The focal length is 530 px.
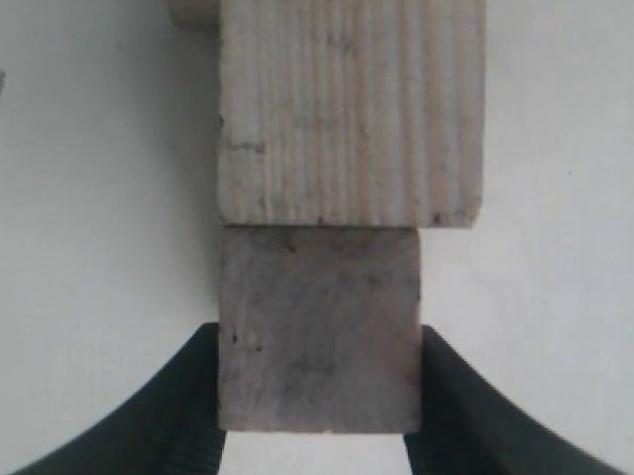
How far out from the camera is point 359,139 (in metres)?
0.09

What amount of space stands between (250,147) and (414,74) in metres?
0.03

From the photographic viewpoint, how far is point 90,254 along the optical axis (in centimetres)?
13.5

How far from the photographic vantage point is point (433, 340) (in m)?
0.10

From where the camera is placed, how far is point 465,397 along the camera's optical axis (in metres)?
0.08

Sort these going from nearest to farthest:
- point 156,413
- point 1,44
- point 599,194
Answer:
point 156,413
point 1,44
point 599,194

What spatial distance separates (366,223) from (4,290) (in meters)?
0.10

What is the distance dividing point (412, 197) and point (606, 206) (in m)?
0.09

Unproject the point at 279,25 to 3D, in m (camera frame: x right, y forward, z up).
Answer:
(-0.006, 0.088, 0.036)

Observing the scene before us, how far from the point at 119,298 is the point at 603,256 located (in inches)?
5.36

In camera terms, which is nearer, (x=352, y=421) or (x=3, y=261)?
(x=352, y=421)

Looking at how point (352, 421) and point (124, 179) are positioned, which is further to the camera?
point (124, 179)

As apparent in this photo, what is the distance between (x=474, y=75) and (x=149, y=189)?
85 millimetres

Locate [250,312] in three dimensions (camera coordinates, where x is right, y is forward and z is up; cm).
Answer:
(-1.2, 9.5, -1.3)

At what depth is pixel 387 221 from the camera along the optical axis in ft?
0.30

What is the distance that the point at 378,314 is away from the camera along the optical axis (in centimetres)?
9.6

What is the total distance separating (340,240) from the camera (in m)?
0.10

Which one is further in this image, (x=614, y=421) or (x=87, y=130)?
(x=614, y=421)

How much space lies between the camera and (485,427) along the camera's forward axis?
0.248ft

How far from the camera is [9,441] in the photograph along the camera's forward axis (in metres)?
0.13

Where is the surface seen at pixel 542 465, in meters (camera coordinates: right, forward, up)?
(0.028, 0.068, -0.028)

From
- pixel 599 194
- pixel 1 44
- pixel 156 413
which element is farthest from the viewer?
pixel 599 194

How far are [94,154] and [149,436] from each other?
0.278ft
